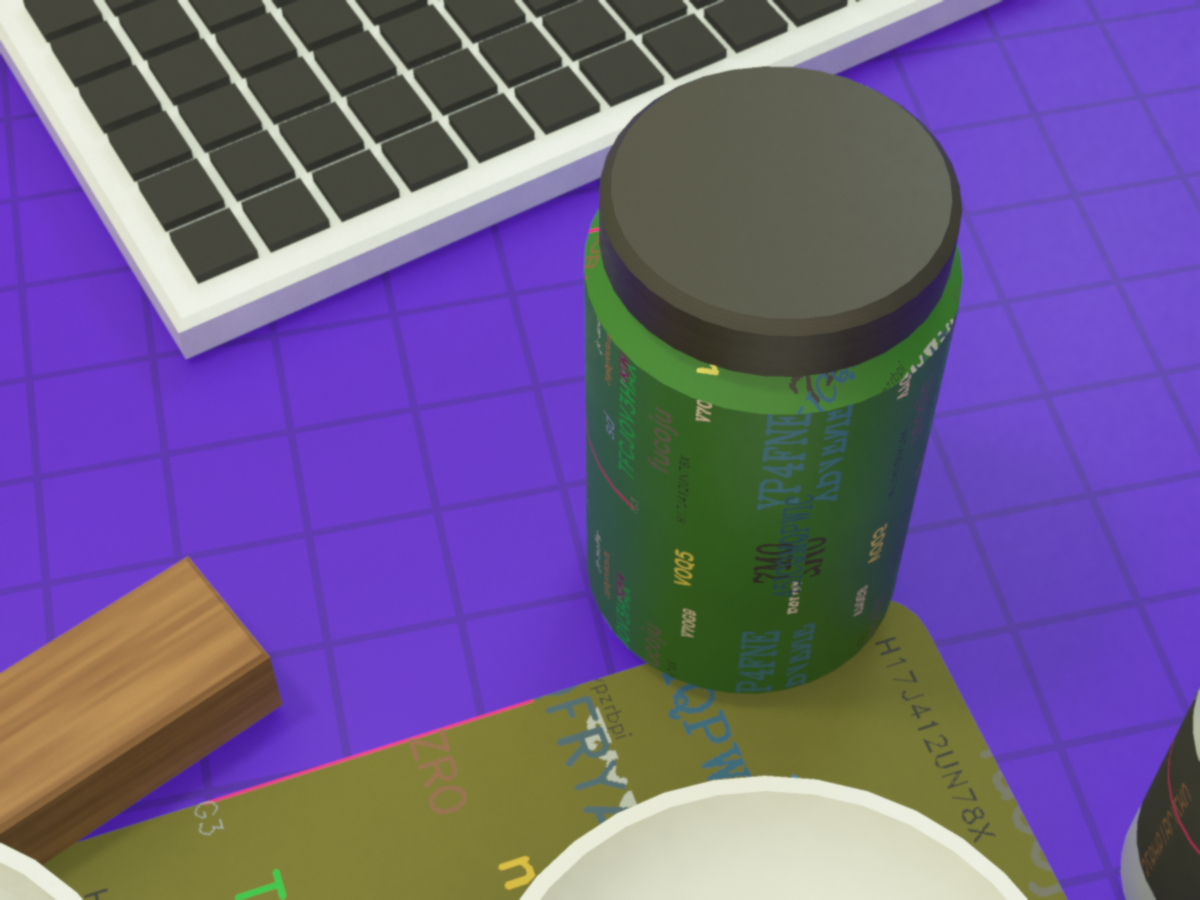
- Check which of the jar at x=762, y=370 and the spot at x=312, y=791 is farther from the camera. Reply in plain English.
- The spot at x=312, y=791 is farther.
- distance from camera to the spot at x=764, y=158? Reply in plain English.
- Approximately 13.8 inches.
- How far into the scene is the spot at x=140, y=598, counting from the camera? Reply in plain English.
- I'd estimate 16.4 inches.
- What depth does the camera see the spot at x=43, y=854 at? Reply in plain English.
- It's about 15.9 inches away.
